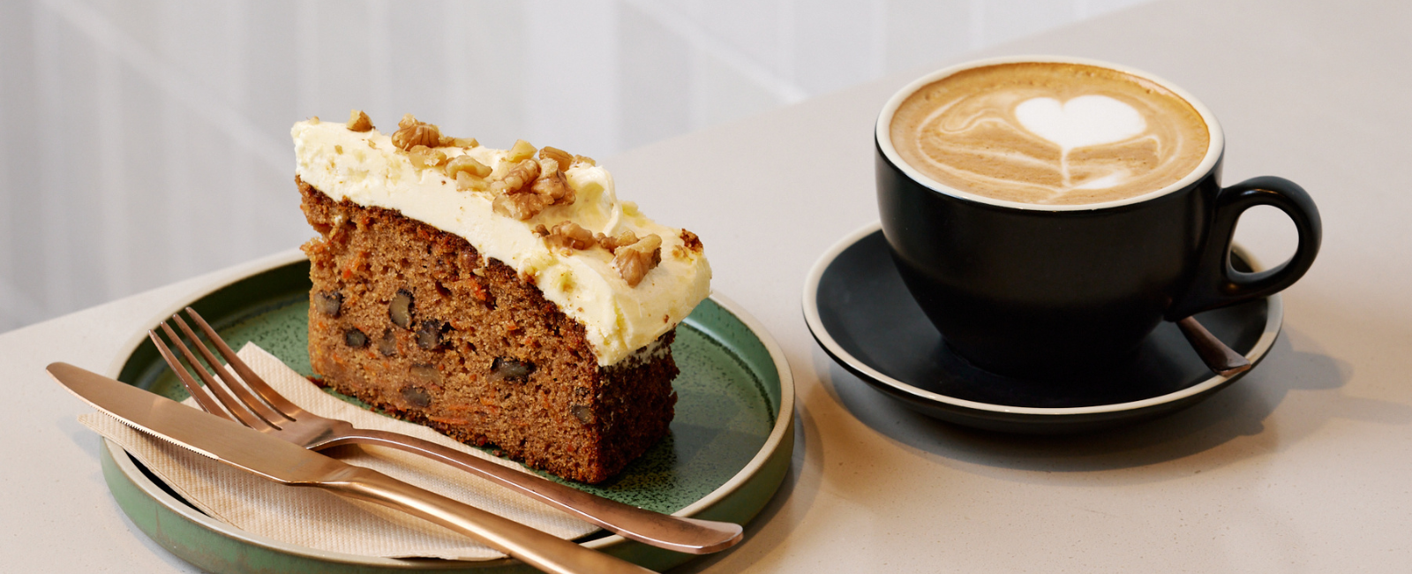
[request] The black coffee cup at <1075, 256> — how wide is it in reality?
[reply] 9.1cm.
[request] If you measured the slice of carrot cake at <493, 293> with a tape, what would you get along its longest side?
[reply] 13.0cm.
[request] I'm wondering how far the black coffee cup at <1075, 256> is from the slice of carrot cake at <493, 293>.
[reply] 17.0cm.
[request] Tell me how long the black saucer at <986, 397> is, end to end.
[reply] 14.0cm.
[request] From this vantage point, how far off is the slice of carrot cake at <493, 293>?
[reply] 53.3cm.
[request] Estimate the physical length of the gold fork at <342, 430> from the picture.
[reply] 17.3cm.
